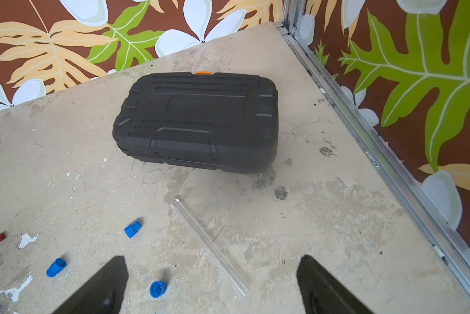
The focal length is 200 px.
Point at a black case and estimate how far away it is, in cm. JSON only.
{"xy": [191, 120], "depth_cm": 28.0}
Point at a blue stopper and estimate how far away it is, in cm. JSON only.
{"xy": [57, 266], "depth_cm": 27.4}
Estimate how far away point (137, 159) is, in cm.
35.0
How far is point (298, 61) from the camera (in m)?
0.394
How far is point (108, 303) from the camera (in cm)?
8.2
